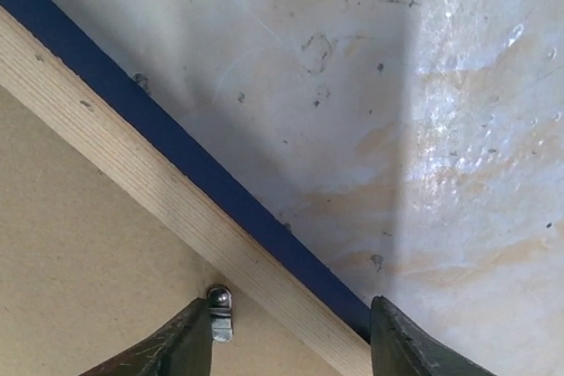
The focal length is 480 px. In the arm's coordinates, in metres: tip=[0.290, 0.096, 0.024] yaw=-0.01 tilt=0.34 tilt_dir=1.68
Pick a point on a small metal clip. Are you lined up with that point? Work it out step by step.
Small metal clip: at (217, 293)
Where the gripper would land: (292, 307)
Gap right in the picture ≈ -0.023 m
Gap up in the picture ≈ 0.004 m
Picture right, in the arm's axes = (cos(yaw), sin(yaw)) = (cos(-0.01), sin(-0.01)) = (1.000, -0.010)
Picture up, in the arm's axes = (-sin(yaw), cos(yaw)) = (0.010, 1.000)
Move = gap right * picture right + gap up * picture up = -0.023 * (1.000, -0.010) + 0.004 * (0.010, 1.000) = (-0.023, 0.004) m
Goal = tip + move = (0.290, 0.096) + (-0.023, 0.004) = (0.267, 0.100) m
Distance to move = sqrt((-0.023)^2 + 0.004^2) = 0.023 m
Lined up (within 0.02 m)? 0.023 >= 0.02, so no
